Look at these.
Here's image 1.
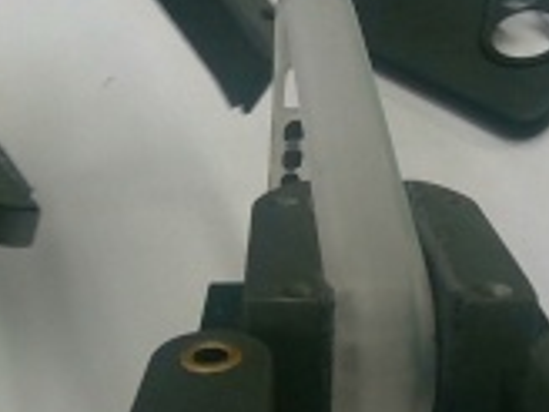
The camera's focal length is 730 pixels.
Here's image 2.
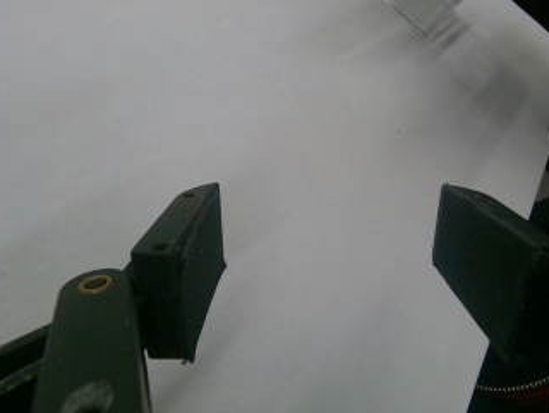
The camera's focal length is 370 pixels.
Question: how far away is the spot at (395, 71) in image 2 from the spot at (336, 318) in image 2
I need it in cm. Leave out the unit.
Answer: 21

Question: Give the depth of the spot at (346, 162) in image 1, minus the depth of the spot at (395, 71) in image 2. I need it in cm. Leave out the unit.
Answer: -18

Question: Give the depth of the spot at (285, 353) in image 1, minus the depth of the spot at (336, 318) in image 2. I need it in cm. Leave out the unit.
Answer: -10

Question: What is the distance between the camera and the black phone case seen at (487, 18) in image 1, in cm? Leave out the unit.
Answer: 32

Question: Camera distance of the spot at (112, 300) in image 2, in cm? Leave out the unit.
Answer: 7

